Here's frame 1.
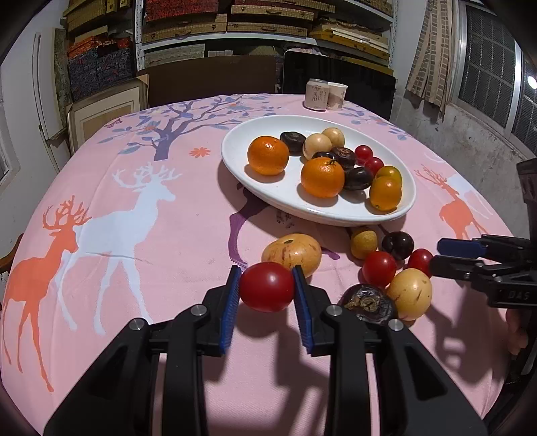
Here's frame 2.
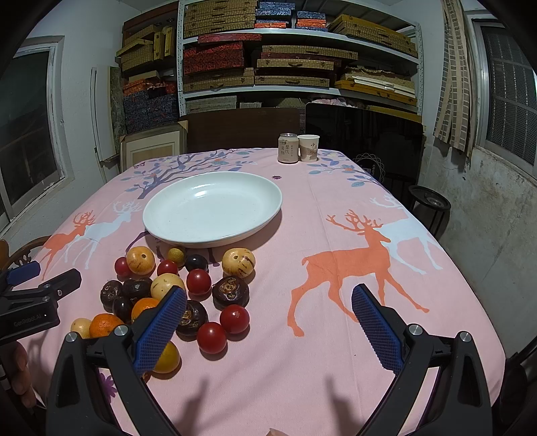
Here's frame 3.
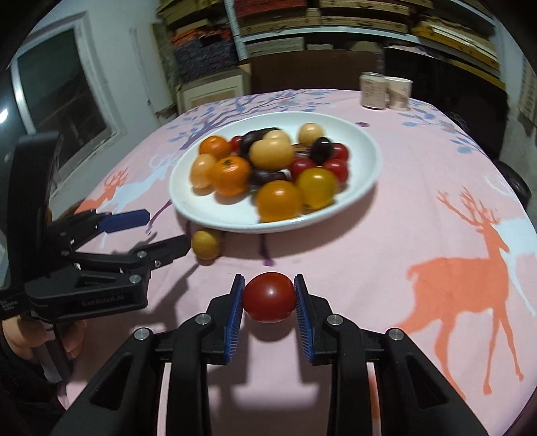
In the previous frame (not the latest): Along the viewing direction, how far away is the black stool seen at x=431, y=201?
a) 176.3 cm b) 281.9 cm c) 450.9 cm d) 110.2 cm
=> d
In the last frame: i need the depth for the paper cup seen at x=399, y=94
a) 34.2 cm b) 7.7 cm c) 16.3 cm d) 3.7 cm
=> a
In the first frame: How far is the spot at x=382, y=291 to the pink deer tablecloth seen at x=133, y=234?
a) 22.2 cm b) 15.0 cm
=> a
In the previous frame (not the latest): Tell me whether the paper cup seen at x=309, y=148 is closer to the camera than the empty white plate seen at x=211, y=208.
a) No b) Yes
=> a
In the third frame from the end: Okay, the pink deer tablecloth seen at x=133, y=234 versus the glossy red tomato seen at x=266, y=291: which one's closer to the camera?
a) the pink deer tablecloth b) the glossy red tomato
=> b
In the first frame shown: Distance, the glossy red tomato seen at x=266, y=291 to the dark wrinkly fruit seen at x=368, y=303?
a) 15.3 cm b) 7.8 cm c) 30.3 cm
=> b
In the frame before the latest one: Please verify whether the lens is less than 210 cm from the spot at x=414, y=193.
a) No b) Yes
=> b
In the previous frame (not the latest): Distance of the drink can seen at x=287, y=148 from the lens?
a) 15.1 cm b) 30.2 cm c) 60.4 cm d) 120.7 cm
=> c
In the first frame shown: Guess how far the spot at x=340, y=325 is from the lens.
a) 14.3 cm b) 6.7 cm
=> b
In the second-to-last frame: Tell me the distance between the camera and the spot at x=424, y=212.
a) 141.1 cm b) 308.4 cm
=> a
